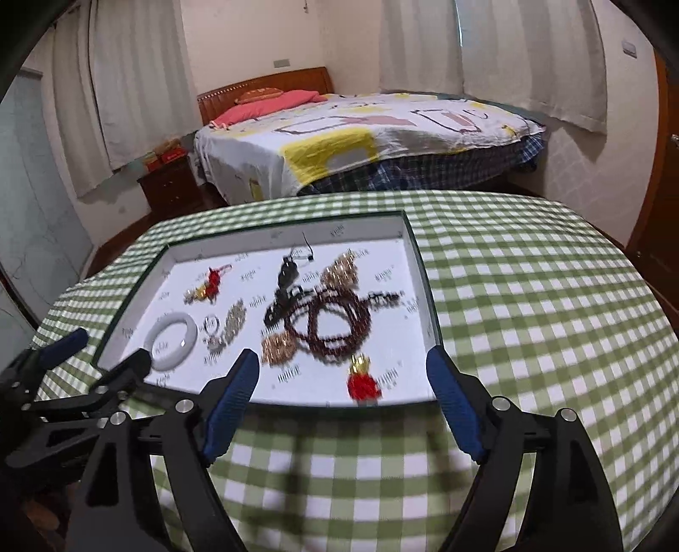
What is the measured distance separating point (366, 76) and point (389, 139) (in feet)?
6.363

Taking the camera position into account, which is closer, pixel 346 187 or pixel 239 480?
pixel 239 480

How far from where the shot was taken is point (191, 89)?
1437 millimetres

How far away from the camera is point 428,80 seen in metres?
1.277

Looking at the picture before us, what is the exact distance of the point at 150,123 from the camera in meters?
1.395

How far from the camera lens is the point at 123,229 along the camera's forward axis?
1.786m

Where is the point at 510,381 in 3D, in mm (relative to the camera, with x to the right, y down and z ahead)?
(122, 71, 153)

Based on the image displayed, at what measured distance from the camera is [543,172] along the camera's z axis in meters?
1.068

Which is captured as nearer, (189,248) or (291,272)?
(291,272)

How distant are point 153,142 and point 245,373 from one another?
2431mm

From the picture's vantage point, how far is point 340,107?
1.065m

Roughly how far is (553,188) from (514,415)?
5.411ft

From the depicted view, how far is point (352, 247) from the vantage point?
0.290 metres

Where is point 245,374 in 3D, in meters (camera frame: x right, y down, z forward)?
(-0.040, 0.037, 0.096)

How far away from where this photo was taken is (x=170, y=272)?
314 millimetres

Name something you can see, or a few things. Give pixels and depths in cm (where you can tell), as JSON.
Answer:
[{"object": "dark bead string", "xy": [331, 323]}, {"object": "red-and-gold charm", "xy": [208, 285], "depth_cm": 26.7}, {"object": "red tassel", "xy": [363, 384], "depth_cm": 16.2}, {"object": "pale jade bangle", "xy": [172, 340]}, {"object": "shallow white tray", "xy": [418, 263], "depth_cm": 21.3}, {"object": "black pendant", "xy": [287, 272], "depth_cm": 25.8}]

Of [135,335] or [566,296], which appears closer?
[566,296]

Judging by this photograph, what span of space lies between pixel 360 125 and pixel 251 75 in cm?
218.6
